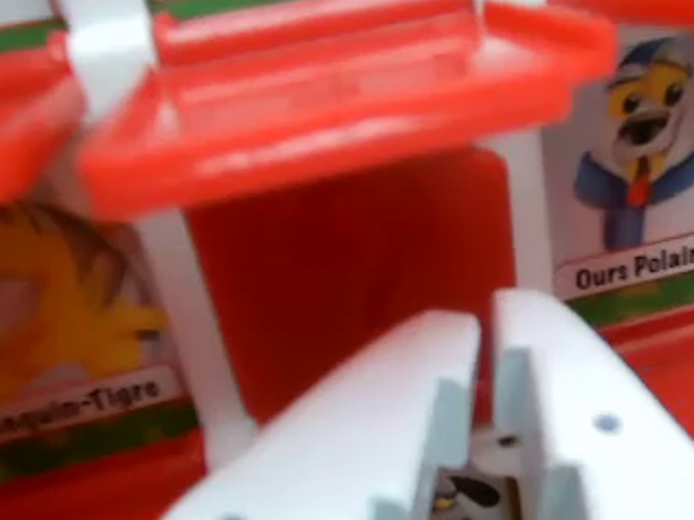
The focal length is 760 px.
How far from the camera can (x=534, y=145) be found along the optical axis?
68mm

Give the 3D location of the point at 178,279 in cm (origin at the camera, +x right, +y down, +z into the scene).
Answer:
(-1.5, 0.2, 6.9)

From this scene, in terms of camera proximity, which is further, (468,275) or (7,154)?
(468,275)

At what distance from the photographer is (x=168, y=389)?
8.0 centimetres

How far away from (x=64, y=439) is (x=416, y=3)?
0.06 metres

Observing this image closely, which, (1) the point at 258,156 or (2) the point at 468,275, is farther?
(2) the point at 468,275

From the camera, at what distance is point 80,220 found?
71 millimetres

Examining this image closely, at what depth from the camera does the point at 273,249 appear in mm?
65

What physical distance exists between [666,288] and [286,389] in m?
0.04

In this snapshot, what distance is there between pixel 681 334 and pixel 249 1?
0.05 meters

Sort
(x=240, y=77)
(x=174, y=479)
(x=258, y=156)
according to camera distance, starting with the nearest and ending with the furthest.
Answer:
(x=258, y=156) < (x=240, y=77) < (x=174, y=479)

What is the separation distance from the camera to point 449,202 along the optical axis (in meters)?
0.07

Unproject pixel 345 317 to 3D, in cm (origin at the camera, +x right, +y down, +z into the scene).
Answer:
(0.0, 0.5, 6.9)

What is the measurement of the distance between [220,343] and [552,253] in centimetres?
3.6

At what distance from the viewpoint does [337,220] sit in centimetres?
6.5

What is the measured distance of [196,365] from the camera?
0.07 m

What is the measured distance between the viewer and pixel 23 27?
6.5 cm

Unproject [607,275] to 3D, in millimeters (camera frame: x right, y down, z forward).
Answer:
(29, 2, 82)

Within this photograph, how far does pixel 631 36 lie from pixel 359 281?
35 millimetres

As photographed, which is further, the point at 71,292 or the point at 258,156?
the point at 71,292

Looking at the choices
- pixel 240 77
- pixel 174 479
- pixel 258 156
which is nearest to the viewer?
pixel 258 156

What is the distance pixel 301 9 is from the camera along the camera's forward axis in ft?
0.20
